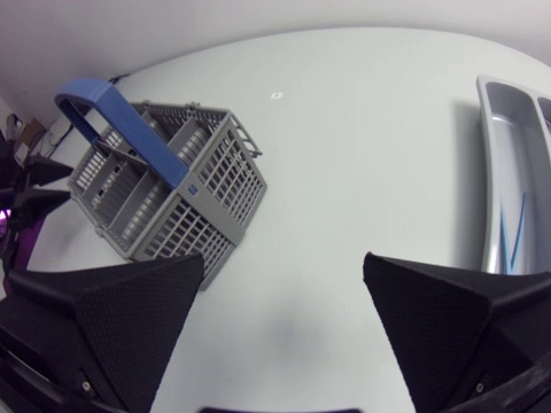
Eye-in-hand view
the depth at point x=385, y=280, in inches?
roughly 3.3 in

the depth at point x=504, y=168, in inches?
roughly 8.6 in

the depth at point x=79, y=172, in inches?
roughly 11.8 in

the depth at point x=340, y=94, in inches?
roughly 14.0 in

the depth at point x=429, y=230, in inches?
roughly 8.8 in

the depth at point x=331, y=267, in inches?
roughly 9.5 in

